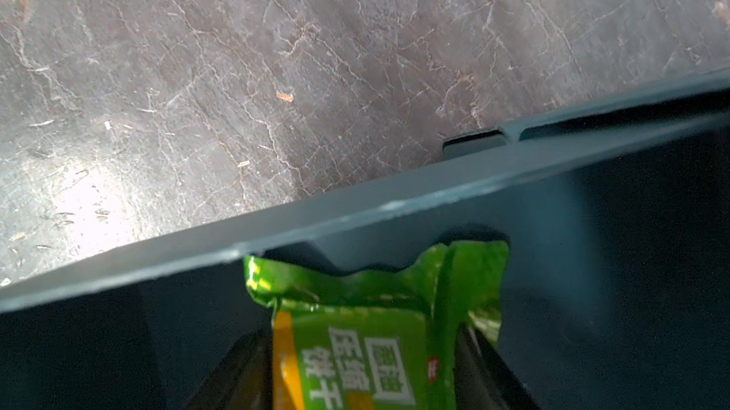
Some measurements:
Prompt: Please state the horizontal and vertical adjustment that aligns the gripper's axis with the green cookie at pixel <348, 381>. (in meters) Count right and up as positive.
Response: [-0.002, 0.000]

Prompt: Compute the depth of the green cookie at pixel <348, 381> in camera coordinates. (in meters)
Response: 0.091

